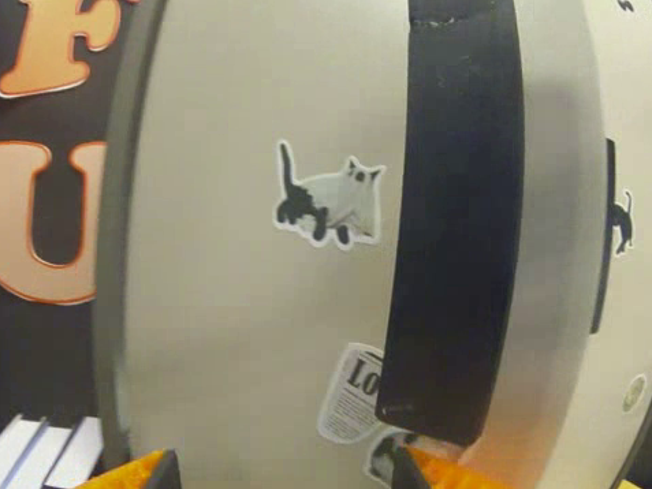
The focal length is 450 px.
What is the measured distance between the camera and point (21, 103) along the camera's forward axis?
601 mm

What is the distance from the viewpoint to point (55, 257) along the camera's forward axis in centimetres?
62.8

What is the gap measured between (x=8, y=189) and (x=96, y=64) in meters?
0.29

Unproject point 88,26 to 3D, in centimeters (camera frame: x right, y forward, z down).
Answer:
(-43.1, 63.3, -47.0)

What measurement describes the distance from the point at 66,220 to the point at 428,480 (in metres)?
0.70

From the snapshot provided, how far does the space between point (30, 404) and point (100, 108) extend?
629 mm

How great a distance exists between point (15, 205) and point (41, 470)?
52.7cm

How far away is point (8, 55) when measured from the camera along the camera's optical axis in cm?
58.9

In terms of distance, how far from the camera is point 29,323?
0.62 metres

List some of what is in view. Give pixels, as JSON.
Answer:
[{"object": "long black handle", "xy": [466, 198]}]

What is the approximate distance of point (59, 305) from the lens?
2.102 feet

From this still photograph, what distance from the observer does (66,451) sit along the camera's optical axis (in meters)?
0.31

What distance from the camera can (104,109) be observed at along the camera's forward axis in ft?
2.10

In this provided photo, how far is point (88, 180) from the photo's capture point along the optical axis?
2.090 feet

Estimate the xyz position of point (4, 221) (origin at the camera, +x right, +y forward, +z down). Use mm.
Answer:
(-545, 600, -50)
